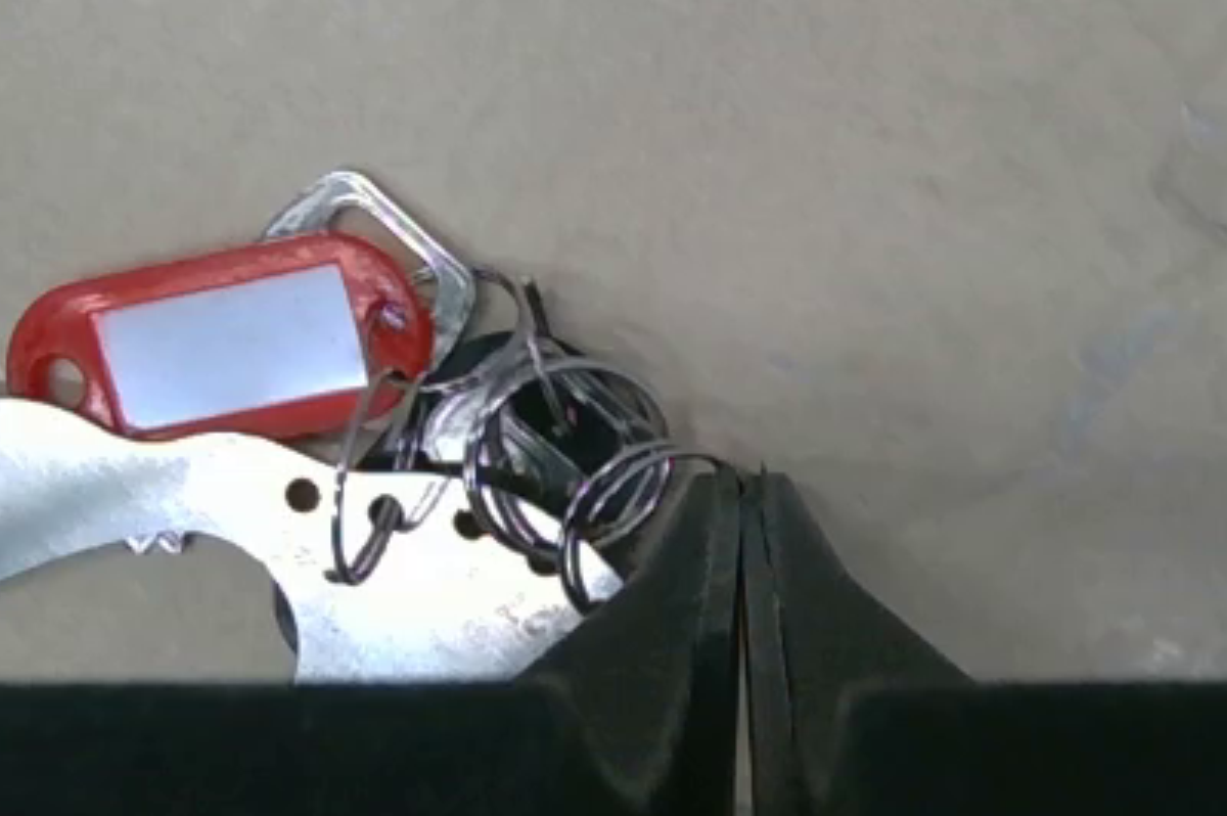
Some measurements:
(1) Set the gripper width for the red-tagged key at [225, 342]: how wide is it?
Solution: 2.0cm.
(2) The red-tagged key at [225, 342] is how far from the camera?
Solution: 14.7cm.
(3) Please, the length of the red-tagged key at [225, 342]?
Solution: 4.8cm.
